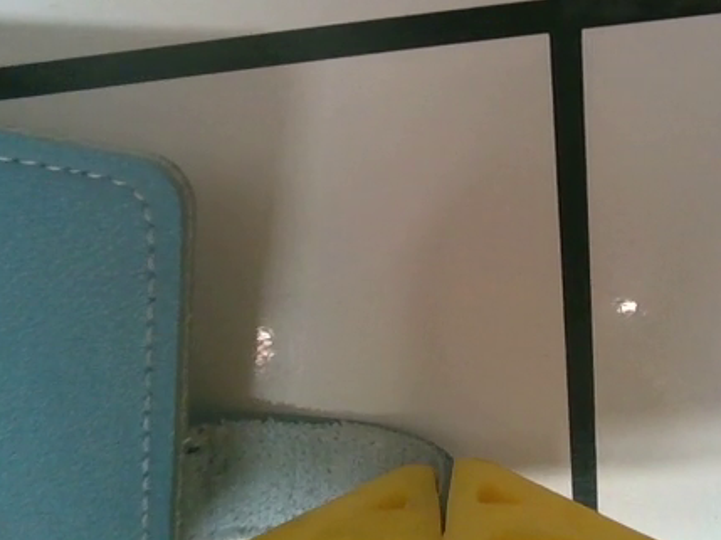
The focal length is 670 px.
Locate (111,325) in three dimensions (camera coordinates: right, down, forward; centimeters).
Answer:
(-3.0, 0.7, 8.3)

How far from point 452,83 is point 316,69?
17mm

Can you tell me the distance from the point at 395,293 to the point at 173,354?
0.098ft

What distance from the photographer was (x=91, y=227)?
0.262 ft

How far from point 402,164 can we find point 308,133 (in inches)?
0.50

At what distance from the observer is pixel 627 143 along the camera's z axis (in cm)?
8.2

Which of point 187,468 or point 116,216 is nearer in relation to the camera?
point 116,216

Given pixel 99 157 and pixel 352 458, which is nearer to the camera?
pixel 99 157

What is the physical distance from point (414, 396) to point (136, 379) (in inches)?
1.51

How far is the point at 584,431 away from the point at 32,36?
0.092 metres

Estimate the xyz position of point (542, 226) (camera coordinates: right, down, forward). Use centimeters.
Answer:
(2.4, -0.6, 8.7)

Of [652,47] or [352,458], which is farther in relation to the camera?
[352,458]

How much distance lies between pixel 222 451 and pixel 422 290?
3.8 cm

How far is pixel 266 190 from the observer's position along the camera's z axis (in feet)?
0.294

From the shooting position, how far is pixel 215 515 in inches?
4.07

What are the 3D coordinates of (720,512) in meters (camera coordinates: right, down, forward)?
(0.057, 0.039, 0.101)

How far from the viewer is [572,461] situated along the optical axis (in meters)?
0.100

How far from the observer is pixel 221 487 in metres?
0.102

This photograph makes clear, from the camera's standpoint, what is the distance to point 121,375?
8.5cm

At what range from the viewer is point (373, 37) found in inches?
3.19

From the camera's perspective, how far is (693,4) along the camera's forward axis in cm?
7.5
